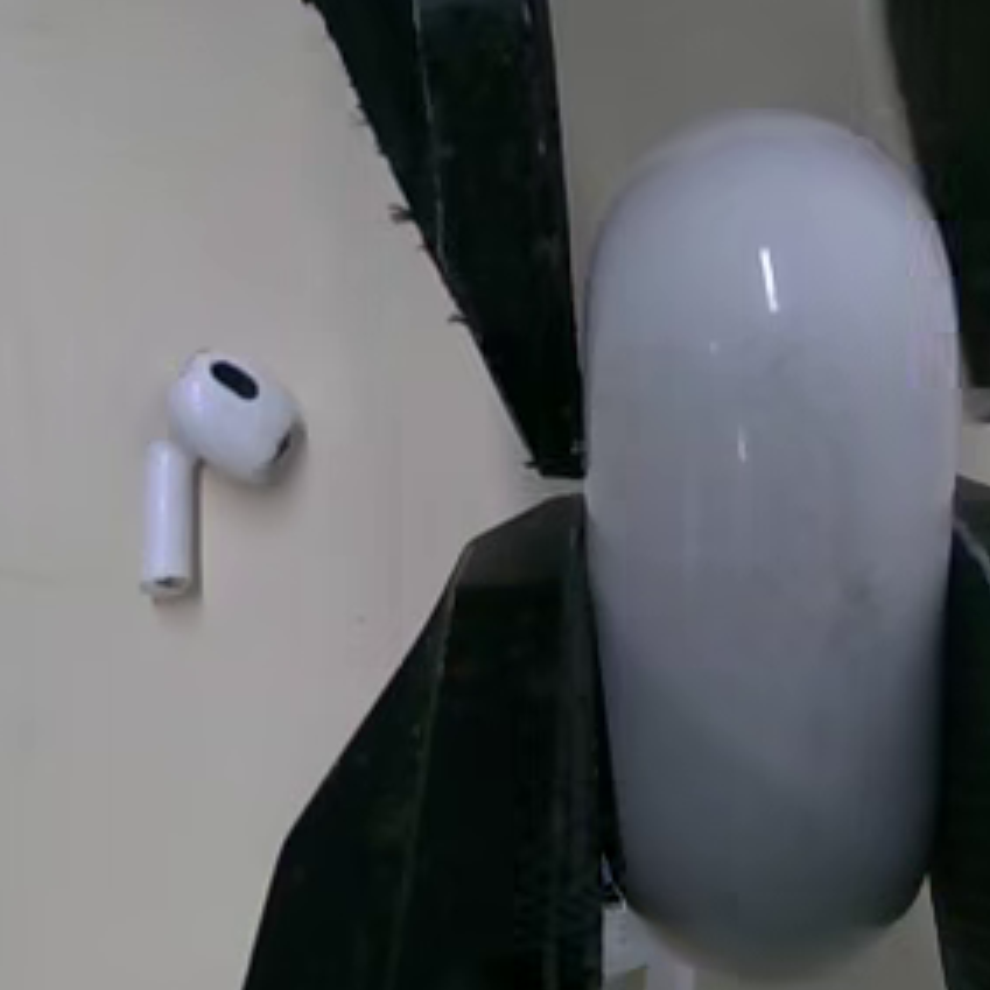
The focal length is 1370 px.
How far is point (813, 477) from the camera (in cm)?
7.1
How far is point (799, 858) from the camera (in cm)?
7.4
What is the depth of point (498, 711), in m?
0.068
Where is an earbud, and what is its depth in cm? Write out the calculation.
Location: (232, 421)
Edge pixels: (143, 539), (262, 374)
Apparent size = √((262 - 143)² + (539 - 374)²) = 203 px
True size ≈ 2.5 cm
Distance from the camera = focal length × true size / apparent size = 1370 × 2.5 / 203 = 16.9 cm
